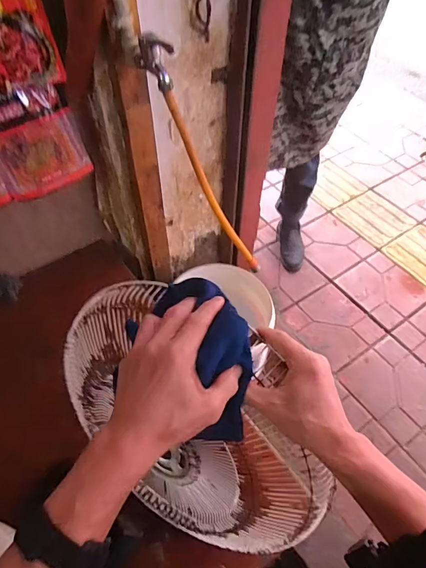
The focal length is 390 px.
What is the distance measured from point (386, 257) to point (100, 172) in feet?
4.029

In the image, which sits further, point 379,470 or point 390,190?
point 390,190

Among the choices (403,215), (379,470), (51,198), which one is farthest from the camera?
(403,215)

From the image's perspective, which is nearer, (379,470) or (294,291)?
(379,470)

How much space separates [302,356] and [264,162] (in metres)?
0.770

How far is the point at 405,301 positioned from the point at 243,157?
948 mm

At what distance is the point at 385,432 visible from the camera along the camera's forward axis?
4.061 ft

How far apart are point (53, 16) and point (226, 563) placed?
0.909 m

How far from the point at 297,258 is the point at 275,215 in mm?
270

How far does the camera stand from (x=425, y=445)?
1.206m

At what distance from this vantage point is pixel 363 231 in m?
1.695

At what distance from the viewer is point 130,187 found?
87.1 centimetres

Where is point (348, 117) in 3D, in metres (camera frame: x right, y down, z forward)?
(0.740, -0.912, 2.153)

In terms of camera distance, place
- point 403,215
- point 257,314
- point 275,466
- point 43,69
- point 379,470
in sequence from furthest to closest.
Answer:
1. point 403,215
2. point 257,314
3. point 43,69
4. point 275,466
5. point 379,470

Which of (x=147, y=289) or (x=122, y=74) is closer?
(x=147, y=289)

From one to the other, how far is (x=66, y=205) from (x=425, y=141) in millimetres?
1932

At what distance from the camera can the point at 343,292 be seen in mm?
1546

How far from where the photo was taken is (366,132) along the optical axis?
210.6cm

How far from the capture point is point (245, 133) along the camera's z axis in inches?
36.07

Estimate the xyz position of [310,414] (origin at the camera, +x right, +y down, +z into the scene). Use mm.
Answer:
(94, 125, 377)

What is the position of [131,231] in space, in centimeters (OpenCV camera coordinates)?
(-20.5, -13.3, 99.3)

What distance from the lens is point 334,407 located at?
0.391m

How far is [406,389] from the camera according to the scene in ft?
4.322
